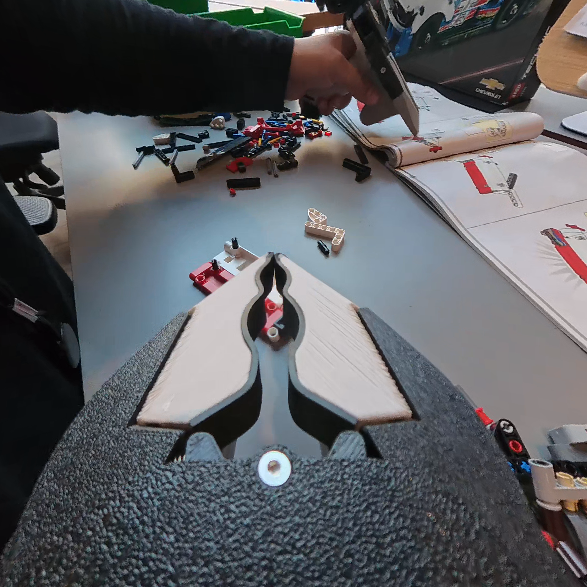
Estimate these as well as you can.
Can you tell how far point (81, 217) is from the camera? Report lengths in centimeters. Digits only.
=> 29.8
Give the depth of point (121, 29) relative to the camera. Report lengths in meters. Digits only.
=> 0.261
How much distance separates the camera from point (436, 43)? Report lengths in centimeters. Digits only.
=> 50.9
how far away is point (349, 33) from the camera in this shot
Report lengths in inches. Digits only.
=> 12.7
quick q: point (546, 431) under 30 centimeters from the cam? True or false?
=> true
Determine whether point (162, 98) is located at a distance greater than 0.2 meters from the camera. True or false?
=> true
